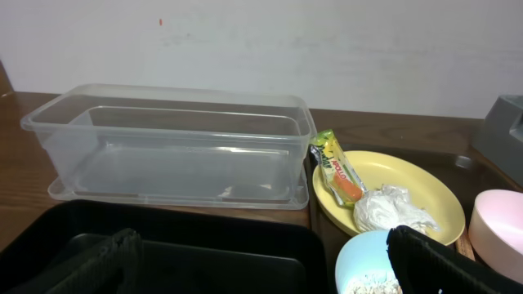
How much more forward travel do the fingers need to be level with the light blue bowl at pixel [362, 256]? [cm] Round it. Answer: about 12 centimeters
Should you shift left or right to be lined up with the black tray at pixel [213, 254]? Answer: left
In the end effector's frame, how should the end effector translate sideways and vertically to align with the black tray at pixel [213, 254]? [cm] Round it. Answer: 5 centimeters left, 15 centimeters down
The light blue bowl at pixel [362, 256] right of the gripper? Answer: yes
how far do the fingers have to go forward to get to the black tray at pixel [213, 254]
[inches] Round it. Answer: about 5 inches
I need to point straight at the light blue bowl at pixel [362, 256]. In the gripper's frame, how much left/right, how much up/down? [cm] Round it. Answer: 10 centimeters right, 14 centimeters down
